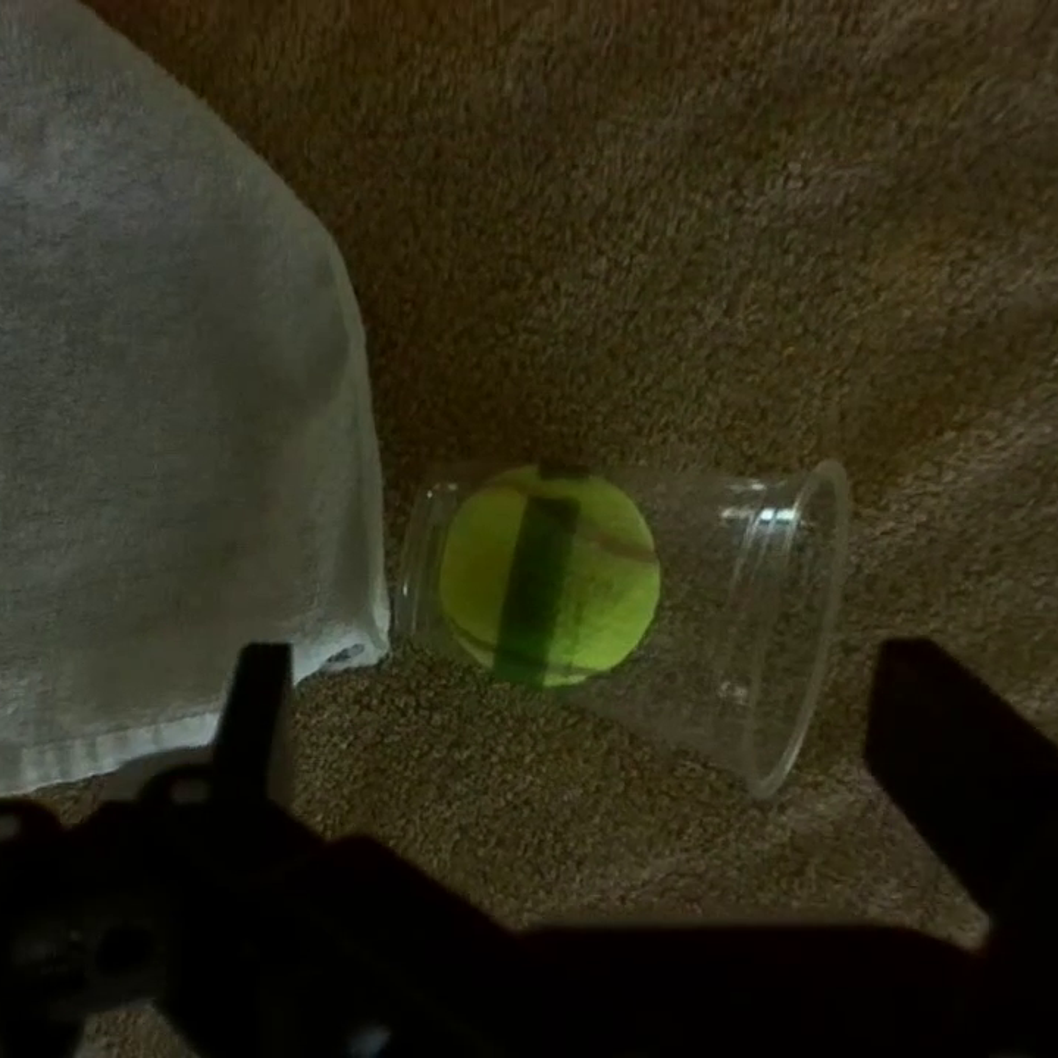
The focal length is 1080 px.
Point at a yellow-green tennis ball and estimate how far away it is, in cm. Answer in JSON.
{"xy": [550, 563], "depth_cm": 28.7}
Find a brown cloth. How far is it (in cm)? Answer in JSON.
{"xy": [902, 232], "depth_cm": 31.9}
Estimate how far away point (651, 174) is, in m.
0.318
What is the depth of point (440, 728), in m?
0.361
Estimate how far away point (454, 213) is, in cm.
32.2
